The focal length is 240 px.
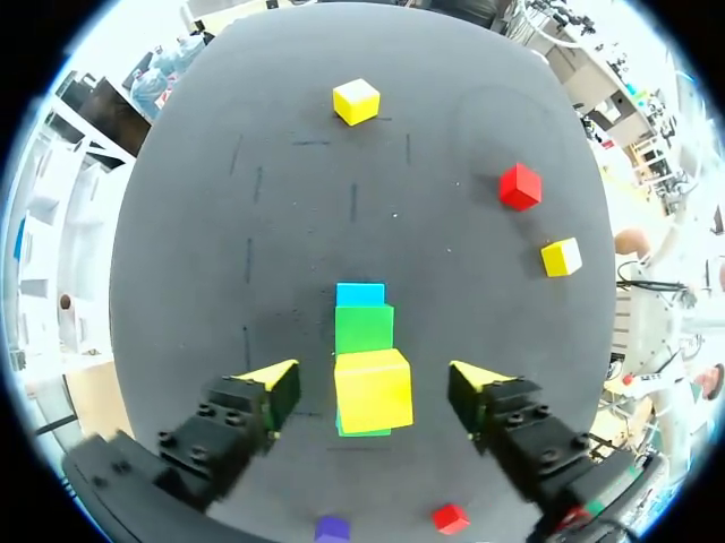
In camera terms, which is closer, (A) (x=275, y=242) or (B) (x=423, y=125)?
(A) (x=275, y=242)

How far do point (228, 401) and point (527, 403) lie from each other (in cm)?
11.0

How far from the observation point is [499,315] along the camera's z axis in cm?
18.9

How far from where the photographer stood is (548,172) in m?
0.211

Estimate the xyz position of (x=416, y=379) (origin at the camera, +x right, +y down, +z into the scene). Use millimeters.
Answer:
(35, 84, 179)

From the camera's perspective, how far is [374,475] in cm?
16.8

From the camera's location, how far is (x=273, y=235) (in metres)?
0.177

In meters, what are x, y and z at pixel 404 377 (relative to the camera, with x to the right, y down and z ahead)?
(0.013, 0.041, 0.091)

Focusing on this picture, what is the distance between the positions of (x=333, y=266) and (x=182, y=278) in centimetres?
14.3

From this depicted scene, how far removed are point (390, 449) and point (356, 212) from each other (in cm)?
20.9

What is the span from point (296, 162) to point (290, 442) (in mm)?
248

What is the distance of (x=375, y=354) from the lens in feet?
0.363

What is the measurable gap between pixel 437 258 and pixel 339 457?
0.197m

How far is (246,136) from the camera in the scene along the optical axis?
181mm

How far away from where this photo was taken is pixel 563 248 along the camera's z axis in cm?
16.8

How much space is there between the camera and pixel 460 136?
0.658 feet

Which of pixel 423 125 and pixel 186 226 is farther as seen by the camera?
pixel 423 125

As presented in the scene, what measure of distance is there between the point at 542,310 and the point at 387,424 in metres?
0.197

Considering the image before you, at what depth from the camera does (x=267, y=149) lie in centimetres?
18.2

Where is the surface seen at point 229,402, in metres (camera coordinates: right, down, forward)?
(-0.052, 0.046, 0.066)
